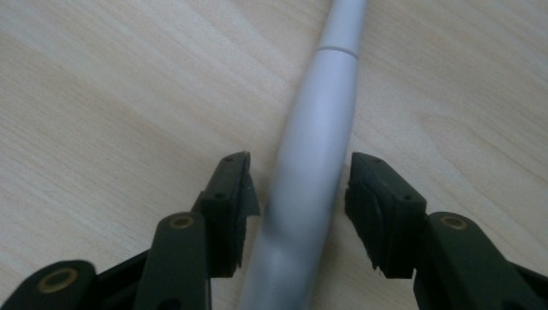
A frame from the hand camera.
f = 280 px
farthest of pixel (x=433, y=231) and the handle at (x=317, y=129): the handle at (x=317, y=129)
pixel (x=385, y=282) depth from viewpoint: 12.7 cm
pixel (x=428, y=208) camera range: 12.8 cm
